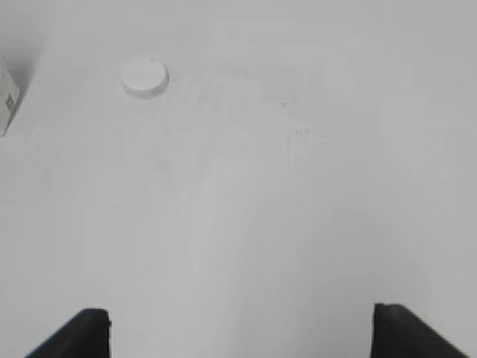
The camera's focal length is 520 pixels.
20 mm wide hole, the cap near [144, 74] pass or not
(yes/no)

no

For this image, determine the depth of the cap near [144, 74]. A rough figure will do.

roughly 456 mm

